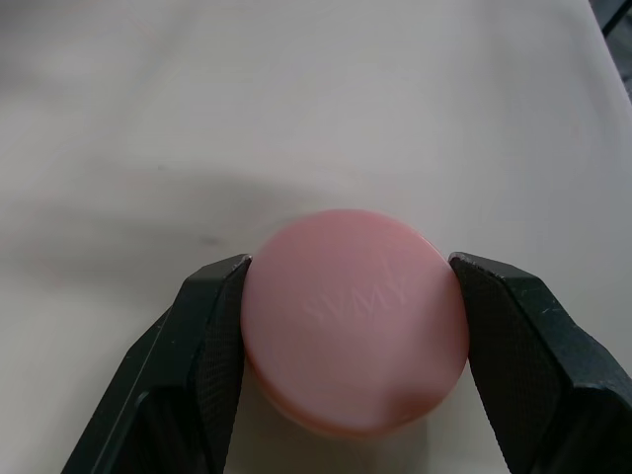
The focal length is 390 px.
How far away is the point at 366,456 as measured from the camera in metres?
0.085

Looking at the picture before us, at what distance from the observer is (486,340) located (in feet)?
0.250

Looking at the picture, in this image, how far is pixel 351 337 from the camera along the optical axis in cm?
7.6

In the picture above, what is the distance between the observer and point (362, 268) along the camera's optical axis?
8.4 centimetres

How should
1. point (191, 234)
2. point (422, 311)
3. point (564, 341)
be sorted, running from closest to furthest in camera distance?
point (564, 341), point (422, 311), point (191, 234)

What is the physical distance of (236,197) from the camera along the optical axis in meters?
0.119

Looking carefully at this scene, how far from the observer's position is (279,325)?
0.251 ft

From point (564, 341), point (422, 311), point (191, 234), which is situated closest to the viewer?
point (564, 341)

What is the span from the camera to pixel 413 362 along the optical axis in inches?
2.93

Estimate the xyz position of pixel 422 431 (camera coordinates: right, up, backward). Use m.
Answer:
(0.025, -0.046, -0.089)

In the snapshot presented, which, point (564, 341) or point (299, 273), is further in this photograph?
point (299, 273)

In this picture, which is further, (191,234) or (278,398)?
(191,234)

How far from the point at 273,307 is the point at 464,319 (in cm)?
4.1

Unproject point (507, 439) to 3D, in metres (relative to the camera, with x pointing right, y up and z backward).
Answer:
(0.035, -0.038, -0.069)

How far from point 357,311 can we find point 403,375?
0.015m

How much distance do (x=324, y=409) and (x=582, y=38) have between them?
0.233 metres

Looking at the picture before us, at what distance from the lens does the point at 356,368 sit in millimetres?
73

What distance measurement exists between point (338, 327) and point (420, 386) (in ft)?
0.062

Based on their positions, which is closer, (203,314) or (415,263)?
(203,314)

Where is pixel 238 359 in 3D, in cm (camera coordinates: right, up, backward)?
(-1.6, -2.6, -8.0)

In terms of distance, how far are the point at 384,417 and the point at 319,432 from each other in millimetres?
12

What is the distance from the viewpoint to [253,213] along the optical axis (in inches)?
4.59
